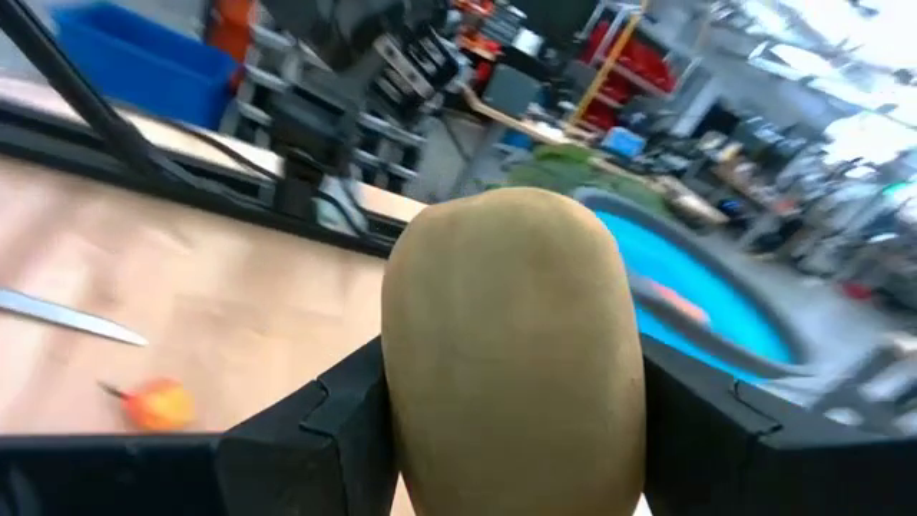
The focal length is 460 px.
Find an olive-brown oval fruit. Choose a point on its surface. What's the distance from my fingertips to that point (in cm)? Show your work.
Where the fingertips would meet: at (505, 339), depth ≈ 10.9 cm
Olive-brown oval fruit: at (513, 360), depth ≈ 6.6 cm
Ahead = object depth - fingertip depth = 6.6 - 10.9 = -4.3 cm
Right of the fingertips ≈ -0.3 cm
Down from the fingertips ≈ -0.4 cm
Total distance = √(ahead² + right² + down²) = √((-4.3)² + (-0.3)² + (-0.4)²) = 4.3 cm
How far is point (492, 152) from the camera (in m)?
2.556
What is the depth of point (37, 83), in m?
0.505
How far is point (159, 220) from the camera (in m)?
0.442
